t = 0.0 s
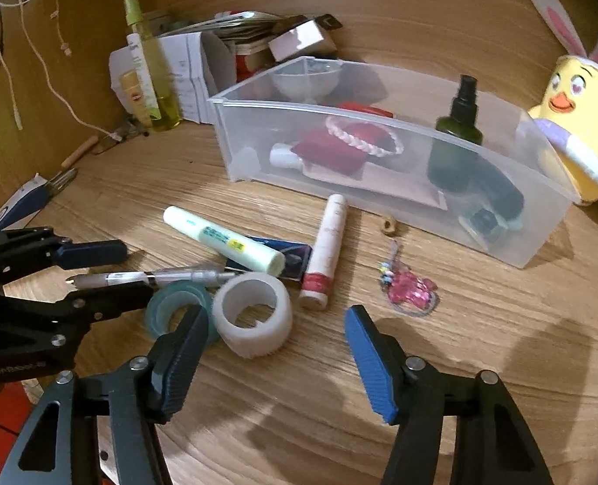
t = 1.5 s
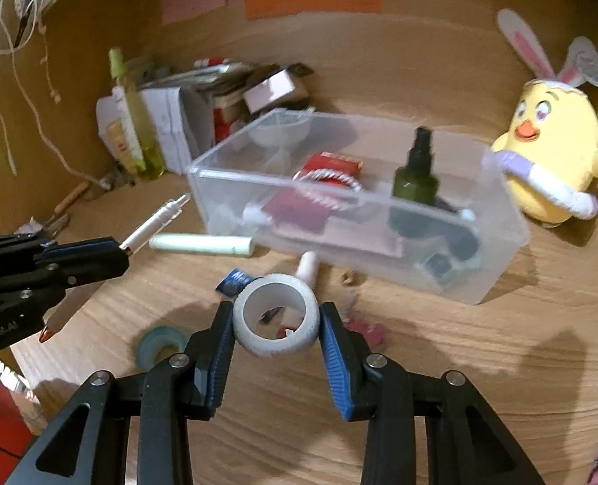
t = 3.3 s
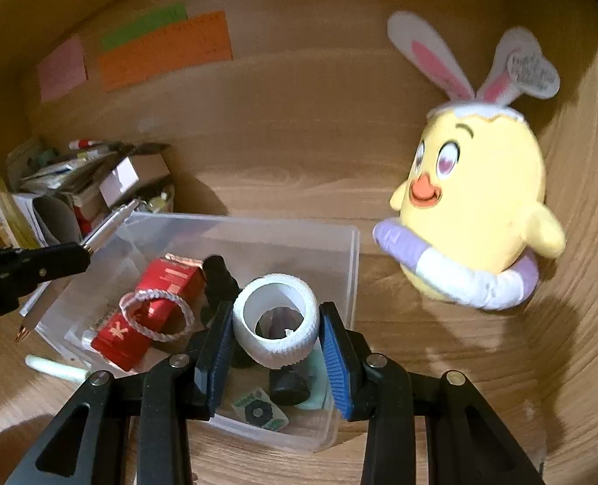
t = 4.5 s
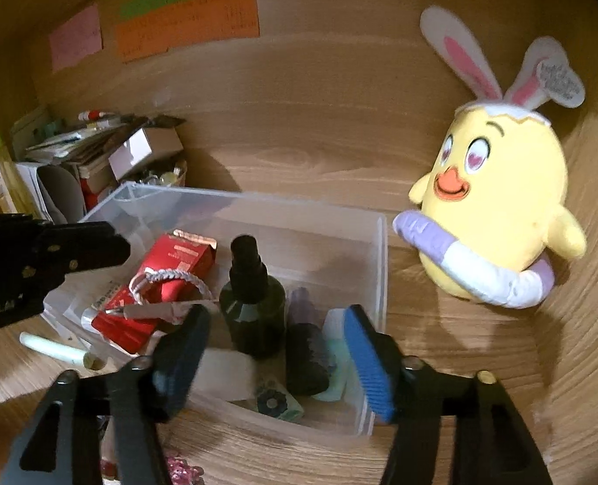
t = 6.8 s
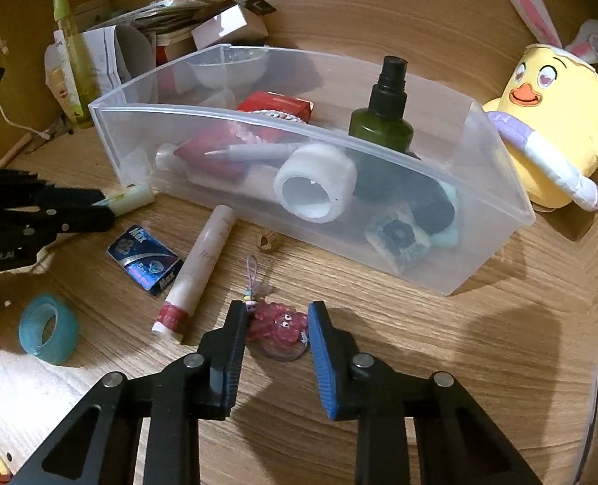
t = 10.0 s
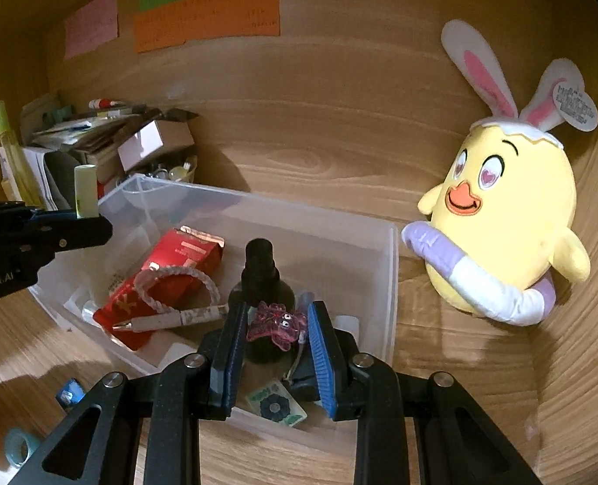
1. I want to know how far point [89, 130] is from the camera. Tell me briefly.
Estimated at 21 cm.
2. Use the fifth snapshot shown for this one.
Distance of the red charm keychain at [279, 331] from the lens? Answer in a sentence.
The red charm keychain at [279, 331] sits about 12 cm away.
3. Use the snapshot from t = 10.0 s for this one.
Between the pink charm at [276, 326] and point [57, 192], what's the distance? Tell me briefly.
Around 31 cm.
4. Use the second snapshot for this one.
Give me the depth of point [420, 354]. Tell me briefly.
Looks like 16 cm.
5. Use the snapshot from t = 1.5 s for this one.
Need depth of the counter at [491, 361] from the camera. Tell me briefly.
Approximately 14 cm.
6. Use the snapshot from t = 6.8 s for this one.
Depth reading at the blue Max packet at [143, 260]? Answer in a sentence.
I'd say 13 cm.
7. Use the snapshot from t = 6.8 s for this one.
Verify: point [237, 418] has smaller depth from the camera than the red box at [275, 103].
Yes.
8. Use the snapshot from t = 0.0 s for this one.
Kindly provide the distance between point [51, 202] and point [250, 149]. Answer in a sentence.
I'd say 31 cm.
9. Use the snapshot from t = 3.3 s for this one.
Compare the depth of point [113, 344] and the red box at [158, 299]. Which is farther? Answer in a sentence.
The red box at [158, 299] lies farther out.
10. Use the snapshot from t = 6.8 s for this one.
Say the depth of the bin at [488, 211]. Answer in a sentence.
Its depth is about 9 cm.
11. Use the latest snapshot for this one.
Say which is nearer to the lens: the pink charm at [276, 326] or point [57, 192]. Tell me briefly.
The pink charm at [276, 326].
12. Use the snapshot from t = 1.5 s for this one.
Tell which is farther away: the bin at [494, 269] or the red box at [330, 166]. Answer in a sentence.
It's the red box.
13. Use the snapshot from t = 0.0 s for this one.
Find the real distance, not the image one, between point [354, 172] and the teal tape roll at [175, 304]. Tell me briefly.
About 14 cm.
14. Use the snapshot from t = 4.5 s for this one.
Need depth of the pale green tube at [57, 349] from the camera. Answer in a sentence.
It's 15 cm away.
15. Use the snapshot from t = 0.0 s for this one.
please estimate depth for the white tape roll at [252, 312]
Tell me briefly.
Approximately 14 cm.
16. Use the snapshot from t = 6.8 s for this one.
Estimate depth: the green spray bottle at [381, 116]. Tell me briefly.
Depth: 14 cm.
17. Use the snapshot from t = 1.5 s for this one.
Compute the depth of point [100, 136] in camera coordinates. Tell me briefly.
Maybe 37 cm.
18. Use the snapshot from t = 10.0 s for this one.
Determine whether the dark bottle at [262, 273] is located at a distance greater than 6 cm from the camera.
Yes.
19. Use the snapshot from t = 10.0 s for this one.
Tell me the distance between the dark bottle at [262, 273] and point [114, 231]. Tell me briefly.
approx 18 cm
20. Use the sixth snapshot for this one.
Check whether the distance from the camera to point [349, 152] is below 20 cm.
No.
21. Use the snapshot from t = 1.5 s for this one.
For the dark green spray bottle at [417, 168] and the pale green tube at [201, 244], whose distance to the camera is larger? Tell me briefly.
the pale green tube
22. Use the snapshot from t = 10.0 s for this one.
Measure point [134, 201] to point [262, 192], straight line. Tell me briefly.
roughly 17 cm
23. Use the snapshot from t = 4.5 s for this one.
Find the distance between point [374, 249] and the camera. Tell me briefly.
Estimated at 20 cm.
